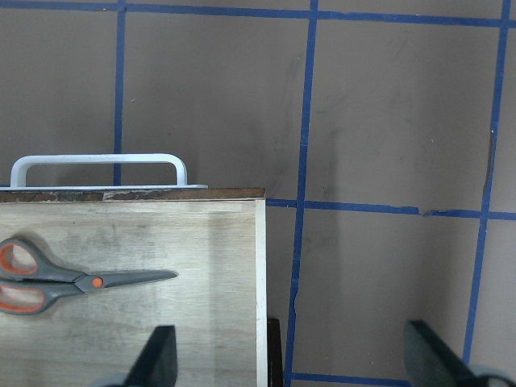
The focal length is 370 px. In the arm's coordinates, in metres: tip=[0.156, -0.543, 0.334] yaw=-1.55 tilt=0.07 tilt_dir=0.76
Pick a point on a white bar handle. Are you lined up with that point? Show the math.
White bar handle: at (18, 172)
Where the gripper would land: (281, 225)
Error right in the image: about -0.256 m
Error up in the image: about 0.073 m
Image right, in the arm's axes = (cos(yaw), sin(yaw)) = (cos(-1.55), sin(-1.55)) = (0.021, -1.000)
Image up, in the arm's axes = (-sin(yaw), cos(yaw)) = (1.000, 0.021)
Move = error right * image right + error up * image up = -0.256 * (0.021, -1.000) + 0.073 * (1.000, 0.021) = (0.068, 0.258) m
New position = tip + move = (0.156, -0.543) + (0.068, 0.258) = (0.224, -0.285) m
Length of the move = sqrt(0.068^2 + 0.258^2) = 0.267 m
Lined up (within 0.02 m)? 0.267 >= 0.02, so no
